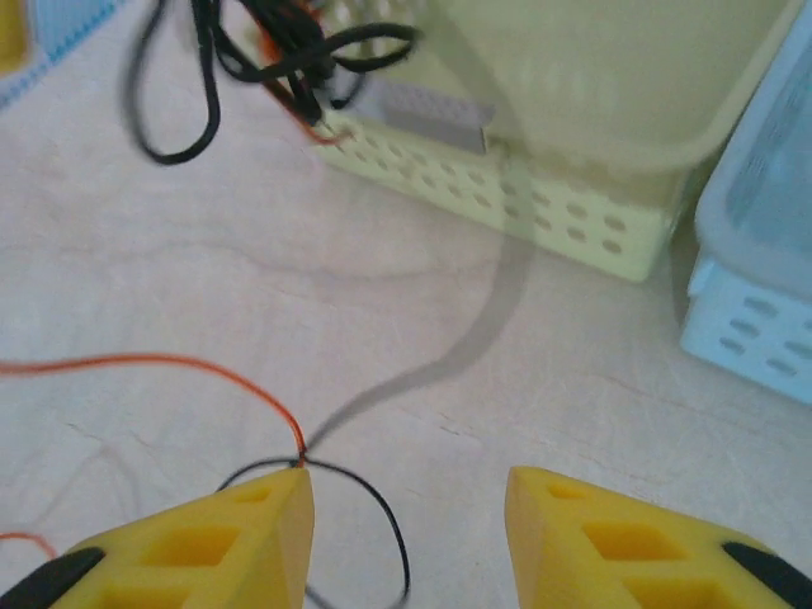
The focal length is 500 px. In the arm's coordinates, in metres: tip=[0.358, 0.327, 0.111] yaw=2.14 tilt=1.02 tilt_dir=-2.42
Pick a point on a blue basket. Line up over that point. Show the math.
Blue basket: at (749, 326)
Spot straight below the gripper: (476, 545)
Offset right in the image ~ 0.090 m
Offset up in the image ~ 0.052 m
Image right, in the arm's axes = (cos(yaw), sin(yaw)) = (cos(2.14), sin(2.14)) = (-0.539, 0.842)
Image up, in the arm's axes = (-sin(yaw), cos(yaw)) = (-0.842, -0.539)
Move = offset right * image right + offset up * image up = 0.090 * (-0.539, 0.842) + 0.052 * (-0.842, -0.539) = (-0.092, 0.048) m
New position = tip + move = (0.358, 0.327) + (-0.092, 0.048) = (0.266, 0.375) m
Distance to move = sqrt((-0.092)**2 + 0.048**2) = 0.104 m
Lined up already (within 0.02 m)? 0.104 >= 0.02, so no
